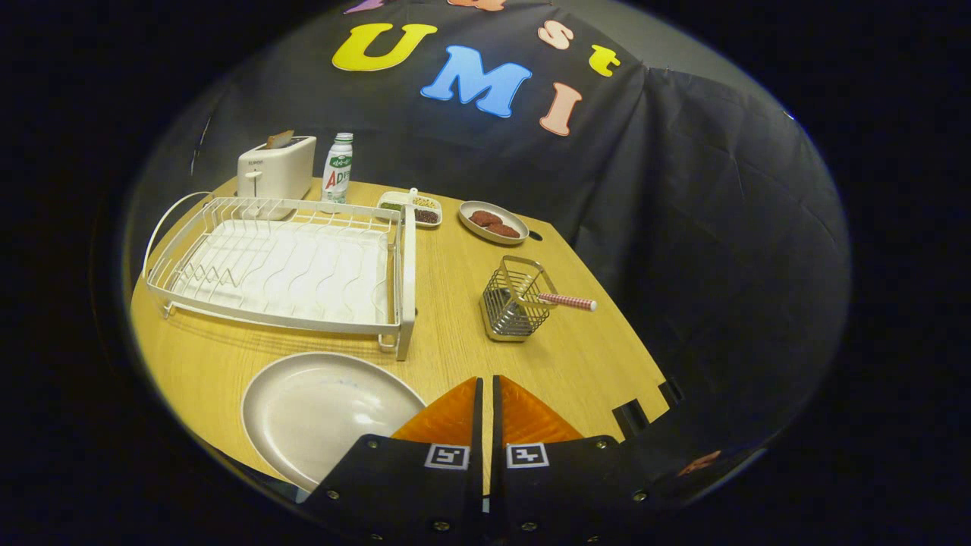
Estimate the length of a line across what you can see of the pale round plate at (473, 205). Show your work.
Real size ≈ 20.2 cm
Opposite edges: (459, 208), (526, 237)
Apparent size = √((526 − 459)² + (237 − 208)²) = 73 px
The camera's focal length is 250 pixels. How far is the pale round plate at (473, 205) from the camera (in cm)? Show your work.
Depth = focal length × real size ÷ apparent size = 250 × 20.2 ÷ 73 = 69.2 cm
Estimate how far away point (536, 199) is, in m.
1.010
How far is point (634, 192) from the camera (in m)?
0.889
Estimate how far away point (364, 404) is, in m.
0.189
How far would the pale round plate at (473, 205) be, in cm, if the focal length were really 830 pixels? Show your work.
Depth = focal length × real size ÷ apparent size = 830 × 20.2 ÷ 73 = 229.7 cm
